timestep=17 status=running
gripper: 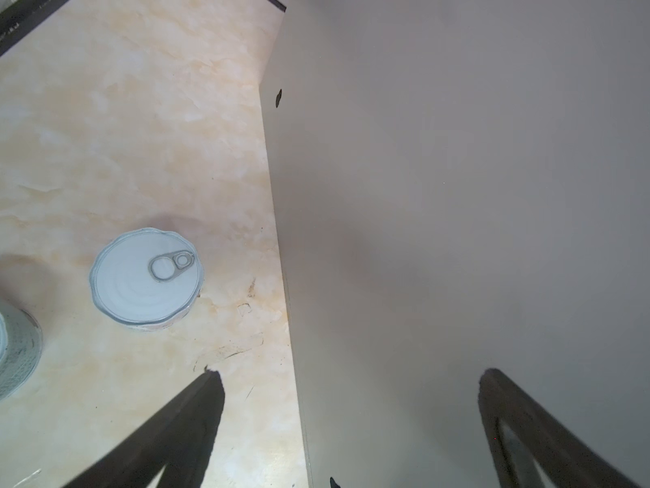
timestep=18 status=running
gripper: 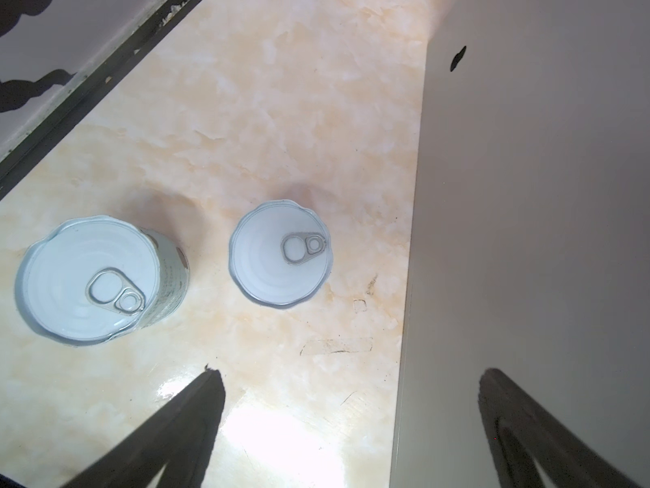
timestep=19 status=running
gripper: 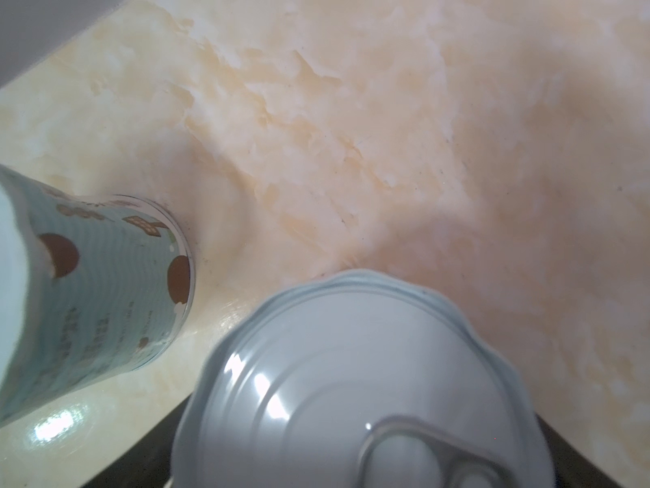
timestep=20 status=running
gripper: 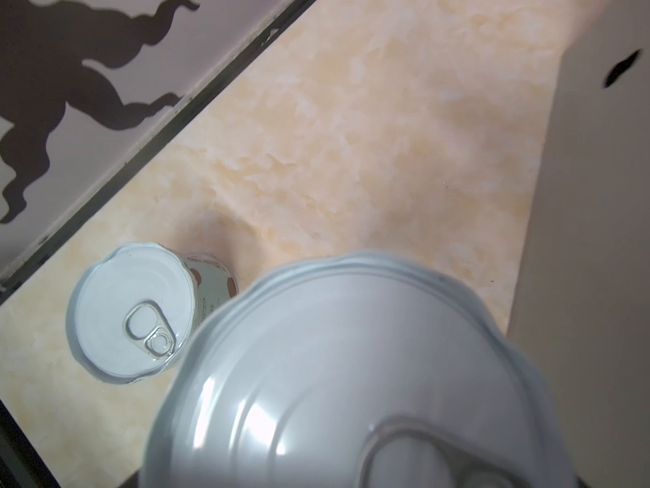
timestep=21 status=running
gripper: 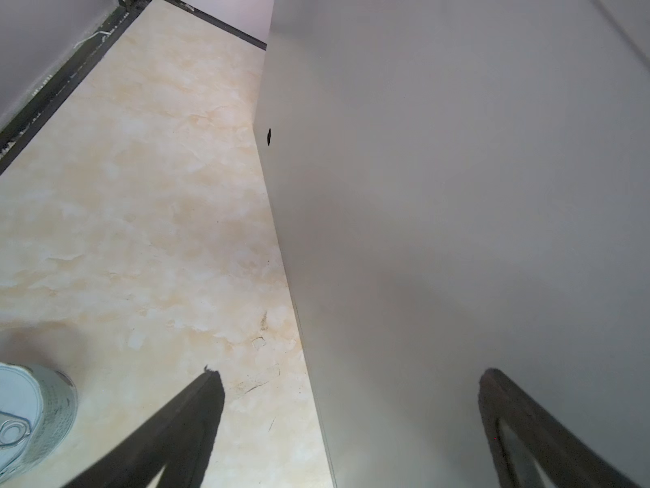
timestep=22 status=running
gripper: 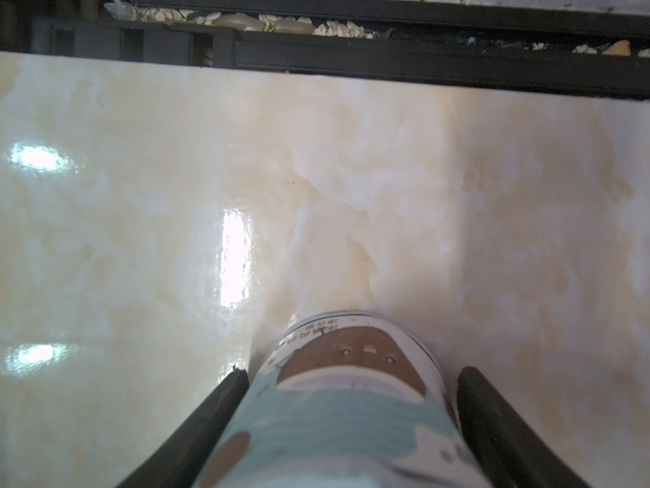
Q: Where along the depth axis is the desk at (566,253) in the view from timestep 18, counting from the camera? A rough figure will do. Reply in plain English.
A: Around 0.12m.
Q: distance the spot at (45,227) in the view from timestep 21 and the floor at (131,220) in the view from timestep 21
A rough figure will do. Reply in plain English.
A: My estimate is 0.07m.
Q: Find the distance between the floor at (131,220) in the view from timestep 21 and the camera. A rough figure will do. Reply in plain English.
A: Around 0.33m.
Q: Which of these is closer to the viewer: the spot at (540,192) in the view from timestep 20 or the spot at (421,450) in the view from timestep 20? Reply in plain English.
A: I'd say the spot at (421,450) in the view from timestep 20.
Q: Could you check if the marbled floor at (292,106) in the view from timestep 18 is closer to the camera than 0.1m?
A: no
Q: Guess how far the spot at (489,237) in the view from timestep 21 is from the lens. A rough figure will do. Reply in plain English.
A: 0.10m.
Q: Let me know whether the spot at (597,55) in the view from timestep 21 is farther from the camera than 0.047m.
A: yes
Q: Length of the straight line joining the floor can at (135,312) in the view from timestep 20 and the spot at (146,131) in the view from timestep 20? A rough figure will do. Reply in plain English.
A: Around 0.22m.
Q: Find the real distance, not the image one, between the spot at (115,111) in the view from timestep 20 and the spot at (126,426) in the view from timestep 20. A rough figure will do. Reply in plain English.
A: I'd say 0.26m.
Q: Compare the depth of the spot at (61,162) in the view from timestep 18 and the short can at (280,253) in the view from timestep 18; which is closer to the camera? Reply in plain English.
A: The short can at (280,253) in the view from timestep 18 is closer to the camera.
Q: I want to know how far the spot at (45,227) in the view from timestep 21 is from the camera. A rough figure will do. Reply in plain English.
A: It's roughly 0.30m from the lens.
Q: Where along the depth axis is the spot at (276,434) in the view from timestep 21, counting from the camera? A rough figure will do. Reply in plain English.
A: That's 0.30m.
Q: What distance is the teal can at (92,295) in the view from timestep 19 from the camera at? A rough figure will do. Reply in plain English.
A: Maybe 0.08m.
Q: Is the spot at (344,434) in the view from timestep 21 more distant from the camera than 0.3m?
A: no
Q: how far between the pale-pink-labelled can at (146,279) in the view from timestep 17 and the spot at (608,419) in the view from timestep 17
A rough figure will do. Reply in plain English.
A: Just about 0.28m.
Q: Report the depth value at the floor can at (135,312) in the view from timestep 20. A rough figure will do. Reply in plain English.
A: About 0.17m from the camera.
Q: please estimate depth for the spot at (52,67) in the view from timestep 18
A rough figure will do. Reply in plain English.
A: It's 0.27m away.
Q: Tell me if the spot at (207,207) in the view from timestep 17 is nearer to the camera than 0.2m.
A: no
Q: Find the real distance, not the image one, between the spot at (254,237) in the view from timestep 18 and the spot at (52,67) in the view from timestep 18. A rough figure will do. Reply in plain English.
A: Best guess: 0.27m.
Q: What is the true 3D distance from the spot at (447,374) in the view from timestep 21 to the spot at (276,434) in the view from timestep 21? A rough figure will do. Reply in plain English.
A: 0.24m or so.
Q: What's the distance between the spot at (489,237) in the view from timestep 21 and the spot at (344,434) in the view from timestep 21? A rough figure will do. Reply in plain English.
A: Around 0.23m.
